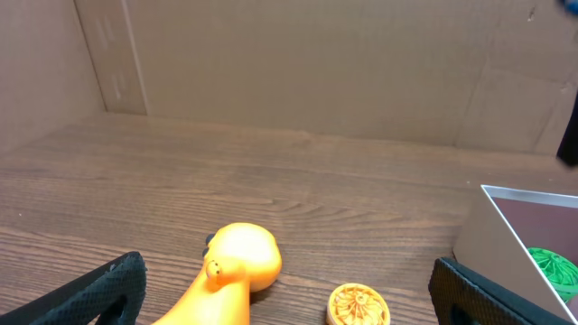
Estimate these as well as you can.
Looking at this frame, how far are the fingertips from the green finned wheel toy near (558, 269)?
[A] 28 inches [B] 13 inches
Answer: B
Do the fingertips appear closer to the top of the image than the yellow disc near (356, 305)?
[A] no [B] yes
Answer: B
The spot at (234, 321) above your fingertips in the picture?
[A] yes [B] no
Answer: B
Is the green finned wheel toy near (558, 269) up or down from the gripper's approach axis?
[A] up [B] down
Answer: B
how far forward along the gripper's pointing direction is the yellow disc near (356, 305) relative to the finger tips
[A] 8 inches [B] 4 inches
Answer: B
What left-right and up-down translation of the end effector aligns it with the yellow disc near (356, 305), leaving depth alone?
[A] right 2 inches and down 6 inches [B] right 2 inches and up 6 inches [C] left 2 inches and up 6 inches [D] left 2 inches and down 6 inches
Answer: A
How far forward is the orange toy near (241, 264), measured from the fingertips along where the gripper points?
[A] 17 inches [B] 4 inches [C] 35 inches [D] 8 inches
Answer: B
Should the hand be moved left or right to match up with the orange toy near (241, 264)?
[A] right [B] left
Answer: B
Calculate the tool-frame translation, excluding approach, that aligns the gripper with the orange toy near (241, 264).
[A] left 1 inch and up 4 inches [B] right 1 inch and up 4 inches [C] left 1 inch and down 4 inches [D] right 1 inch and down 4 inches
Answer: C
